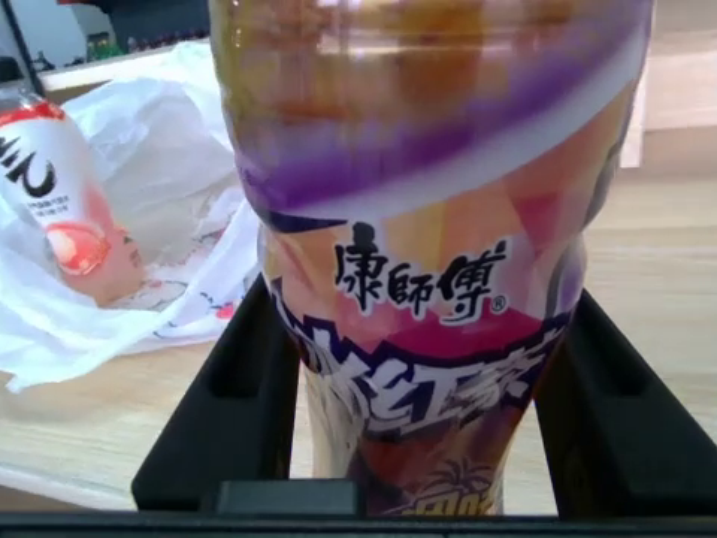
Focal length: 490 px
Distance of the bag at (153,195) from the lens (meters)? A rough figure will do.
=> about 0.54 meters
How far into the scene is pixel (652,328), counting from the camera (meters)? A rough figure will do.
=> about 0.28 meters
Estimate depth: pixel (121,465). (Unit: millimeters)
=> about 288 millimeters
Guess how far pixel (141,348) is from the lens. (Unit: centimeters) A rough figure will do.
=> about 35 centimeters
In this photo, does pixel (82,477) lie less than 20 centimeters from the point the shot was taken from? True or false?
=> false
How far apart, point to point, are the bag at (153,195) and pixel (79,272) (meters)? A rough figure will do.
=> about 0.15 meters
